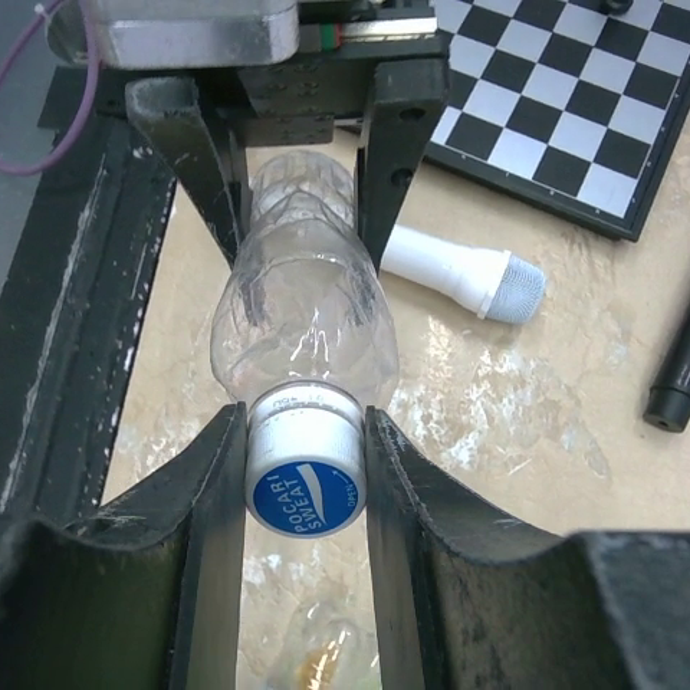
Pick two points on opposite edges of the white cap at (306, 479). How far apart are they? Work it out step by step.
Physical size ≈ 3.8 cm
Opposite edges: (306, 383), (306, 536)
Size in pixels = 536 − 383 = 153 px
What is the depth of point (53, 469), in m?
0.385
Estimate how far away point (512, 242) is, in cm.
42.8
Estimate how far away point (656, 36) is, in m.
0.457
